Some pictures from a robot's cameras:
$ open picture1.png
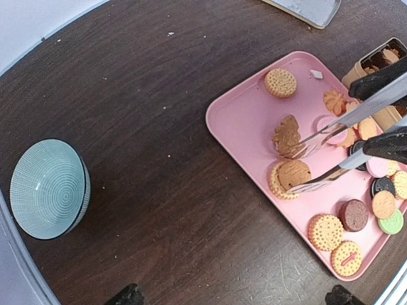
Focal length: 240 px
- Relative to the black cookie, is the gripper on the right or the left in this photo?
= left
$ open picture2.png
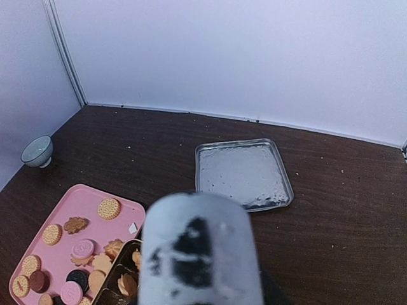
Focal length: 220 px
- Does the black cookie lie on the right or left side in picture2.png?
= left
